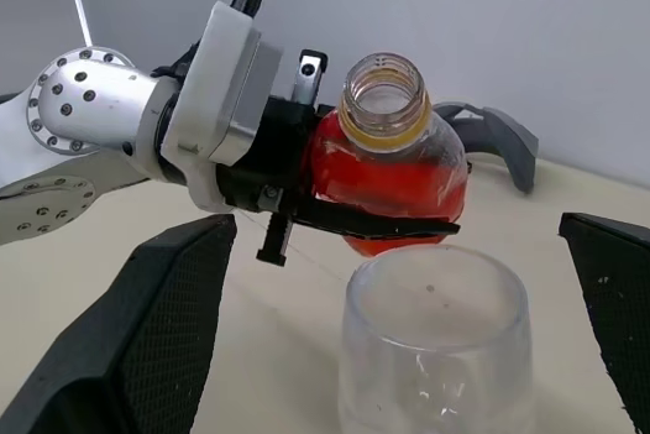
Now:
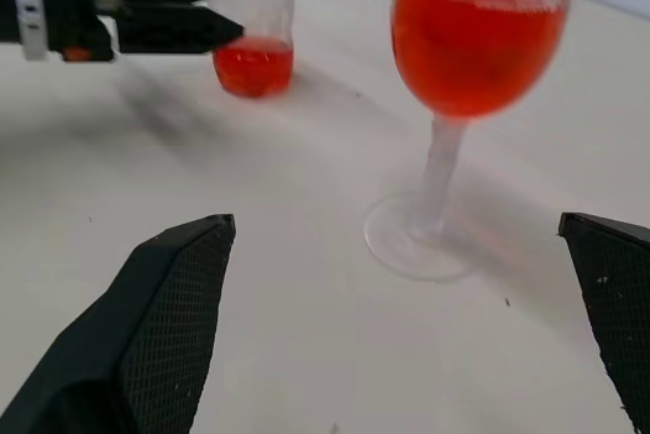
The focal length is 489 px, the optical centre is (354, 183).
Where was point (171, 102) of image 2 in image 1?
hidden
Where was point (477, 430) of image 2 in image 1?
out of view
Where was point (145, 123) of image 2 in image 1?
hidden
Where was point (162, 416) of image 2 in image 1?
on the gripper
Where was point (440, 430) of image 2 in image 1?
out of view
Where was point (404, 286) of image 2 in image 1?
out of view
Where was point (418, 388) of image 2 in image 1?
out of view
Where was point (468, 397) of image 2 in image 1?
out of view
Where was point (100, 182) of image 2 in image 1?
out of view
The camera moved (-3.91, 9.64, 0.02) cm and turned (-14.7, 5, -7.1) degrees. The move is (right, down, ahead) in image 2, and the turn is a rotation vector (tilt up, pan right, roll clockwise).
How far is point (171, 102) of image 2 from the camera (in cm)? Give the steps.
Same point in image 1: hidden, so can't triangulate
Estimated depth ≈ 35.1 cm
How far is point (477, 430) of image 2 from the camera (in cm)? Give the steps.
Same point in image 1: out of view, so can't triangulate
Estimated depth ≈ 19.2 cm
